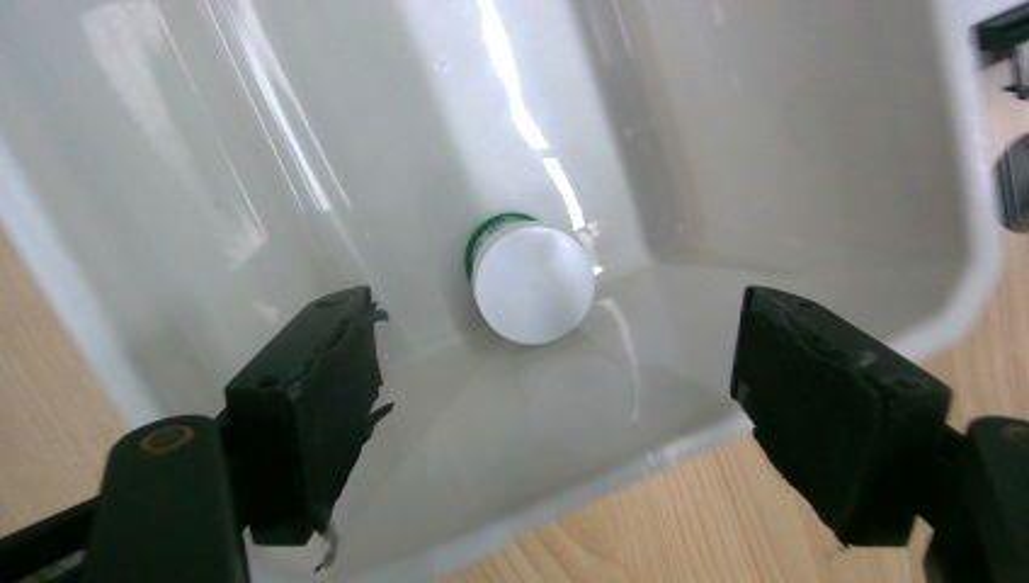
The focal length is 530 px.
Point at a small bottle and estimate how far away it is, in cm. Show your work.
Location: (527, 261)
Opposite edges: (469, 279), (593, 279)
Size in the image = 593 - 469 = 124 px
Actual size ≈ 4.0 cm
Depth = focal length * actual size / size in the image = 530 * 4.0 / 124 = 17.1 cm
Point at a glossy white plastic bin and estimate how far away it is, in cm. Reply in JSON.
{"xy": [265, 151], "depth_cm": 20.4}
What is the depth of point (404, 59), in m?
0.205
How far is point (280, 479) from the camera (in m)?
0.070
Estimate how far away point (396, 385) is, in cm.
21.2
